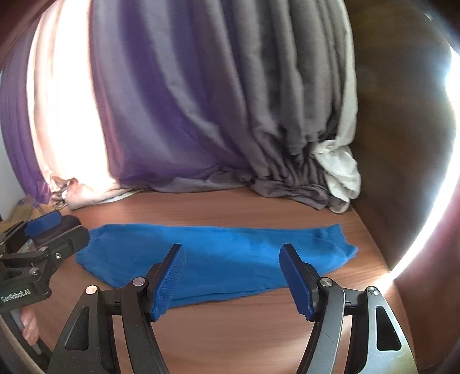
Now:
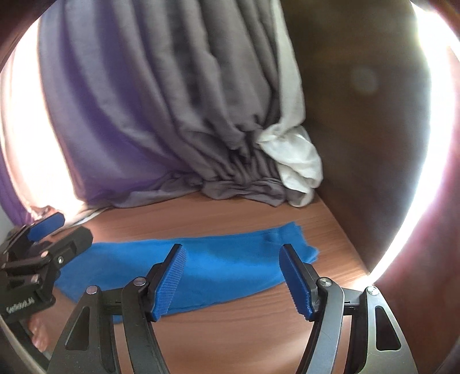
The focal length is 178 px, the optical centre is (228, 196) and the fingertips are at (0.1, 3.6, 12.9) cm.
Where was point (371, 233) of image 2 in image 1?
[394, 238]
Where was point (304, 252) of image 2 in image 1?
[346, 249]
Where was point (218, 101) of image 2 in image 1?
[298, 113]
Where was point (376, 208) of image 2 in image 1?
[401, 219]
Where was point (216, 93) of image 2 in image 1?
[298, 106]
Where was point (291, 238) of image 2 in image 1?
[336, 236]
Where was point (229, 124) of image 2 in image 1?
[302, 134]
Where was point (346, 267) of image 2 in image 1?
[372, 265]
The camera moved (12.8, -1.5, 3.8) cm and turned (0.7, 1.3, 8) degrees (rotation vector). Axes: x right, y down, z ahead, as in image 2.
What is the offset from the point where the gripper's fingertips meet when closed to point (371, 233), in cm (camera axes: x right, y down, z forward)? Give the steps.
In image 1: (394, 238)
Lens distortion: too large to triangulate
Depth by eye ≈ 21.3 cm
Right of the camera ≈ 23.0 cm
Down from the camera ≈ 5.9 cm
From the fingertips = (right, down, depth) - fingertips = (23.0, 5.9, 21.3) - (0.1, 3.6, 12.9) = (22.9, 2.3, 8.4) cm
If I closed now, would that point be between the fingertips? no
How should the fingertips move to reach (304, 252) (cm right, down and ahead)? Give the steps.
In image 1: (346, 249)
Lens distortion: too large to triangulate
Depth by eye ≈ 26.4 cm
Right of the camera ≈ 12.5 cm
Down from the camera ≈ 9.1 cm
From the fingertips = (right, down, depth) - fingertips = (12.5, 9.1, 26.4) - (0.1, 3.6, 12.9) = (12.4, 5.5, 13.5) cm
If I closed now, would that point be between the fingertips? no
